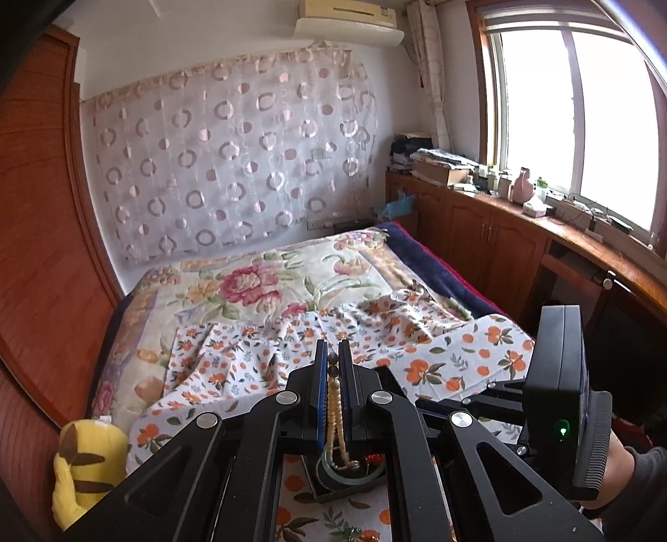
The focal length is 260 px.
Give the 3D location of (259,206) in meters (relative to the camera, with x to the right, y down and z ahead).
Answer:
(-0.566, -0.597, 1.868)

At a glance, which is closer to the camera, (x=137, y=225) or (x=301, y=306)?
(x=301, y=306)

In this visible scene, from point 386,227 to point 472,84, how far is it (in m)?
1.38

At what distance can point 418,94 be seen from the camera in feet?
5.68

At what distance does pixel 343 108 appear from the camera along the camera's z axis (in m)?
1.66

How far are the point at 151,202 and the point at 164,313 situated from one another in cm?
119.7

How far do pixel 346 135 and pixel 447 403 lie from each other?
2042mm

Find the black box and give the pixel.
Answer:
[334,488]

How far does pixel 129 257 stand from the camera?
1.60m

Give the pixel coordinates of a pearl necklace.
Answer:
[336, 417]

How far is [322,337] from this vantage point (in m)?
0.78

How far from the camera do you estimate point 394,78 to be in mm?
1627

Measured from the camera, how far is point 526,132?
45.45 inches

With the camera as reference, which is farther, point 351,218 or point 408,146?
point 351,218

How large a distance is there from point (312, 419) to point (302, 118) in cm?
202.2

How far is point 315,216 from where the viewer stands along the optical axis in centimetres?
207.3

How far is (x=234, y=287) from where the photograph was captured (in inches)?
41.24

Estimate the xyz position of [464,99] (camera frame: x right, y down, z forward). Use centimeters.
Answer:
(101.1, -141.4, 140.0)

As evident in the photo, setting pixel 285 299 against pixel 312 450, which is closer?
pixel 312 450
